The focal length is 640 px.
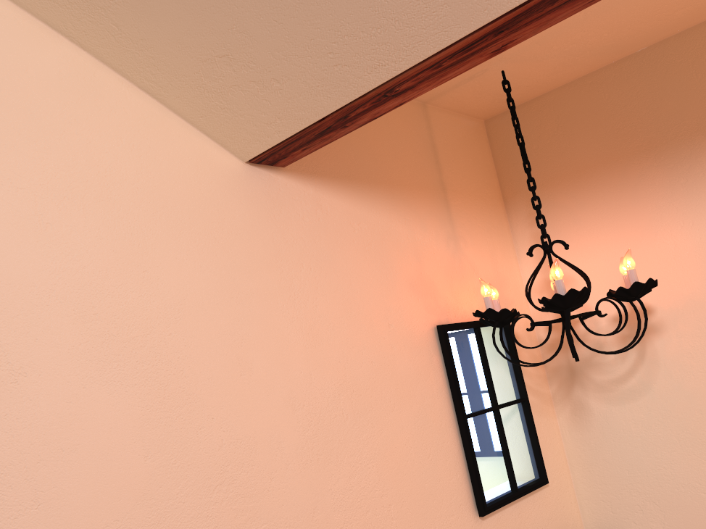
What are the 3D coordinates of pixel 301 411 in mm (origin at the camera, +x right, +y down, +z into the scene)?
(-137, 390, 1684)

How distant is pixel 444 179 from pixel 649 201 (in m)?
0.74

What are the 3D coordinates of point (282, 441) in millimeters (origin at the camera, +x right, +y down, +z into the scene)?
(-180, 452, 1619)

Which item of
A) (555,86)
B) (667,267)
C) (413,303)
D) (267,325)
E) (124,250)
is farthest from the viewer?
(555,86)

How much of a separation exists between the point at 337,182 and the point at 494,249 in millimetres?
856

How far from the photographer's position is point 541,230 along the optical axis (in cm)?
216

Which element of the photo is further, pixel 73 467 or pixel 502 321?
pixel 502 321

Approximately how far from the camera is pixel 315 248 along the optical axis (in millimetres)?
1883

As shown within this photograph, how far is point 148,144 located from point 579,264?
1.69 metres

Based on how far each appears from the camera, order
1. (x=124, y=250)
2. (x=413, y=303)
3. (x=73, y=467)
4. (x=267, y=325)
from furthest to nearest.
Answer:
1. (x=413, y=303)
2. (x=267, y=325)
3. (x=124, y=250)
4. (x=73, y=467)

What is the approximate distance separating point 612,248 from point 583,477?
0.91 metres

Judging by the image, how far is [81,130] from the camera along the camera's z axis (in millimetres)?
1471

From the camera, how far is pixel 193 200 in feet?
5.34

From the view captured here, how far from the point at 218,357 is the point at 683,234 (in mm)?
1672

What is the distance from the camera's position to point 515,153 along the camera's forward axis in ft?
8.92

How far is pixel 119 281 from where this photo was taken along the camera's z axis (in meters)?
1.42

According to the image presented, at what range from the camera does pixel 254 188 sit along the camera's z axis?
1.78m

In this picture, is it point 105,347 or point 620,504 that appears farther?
point 620,504

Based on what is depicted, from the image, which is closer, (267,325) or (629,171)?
(267,325)

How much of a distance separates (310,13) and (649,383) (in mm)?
1807

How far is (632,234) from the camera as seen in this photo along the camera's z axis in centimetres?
237

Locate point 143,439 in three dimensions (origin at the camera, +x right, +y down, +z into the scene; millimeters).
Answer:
(-450, 377, 1367)

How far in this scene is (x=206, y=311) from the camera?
1559 mm
